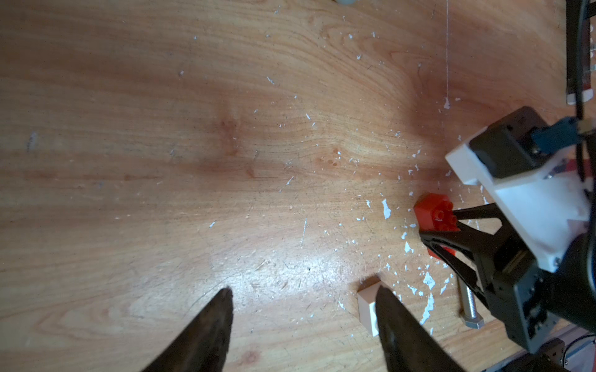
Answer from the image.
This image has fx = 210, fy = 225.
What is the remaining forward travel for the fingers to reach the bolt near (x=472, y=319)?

9.7cm

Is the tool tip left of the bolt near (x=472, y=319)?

yes

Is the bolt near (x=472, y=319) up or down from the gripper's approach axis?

down

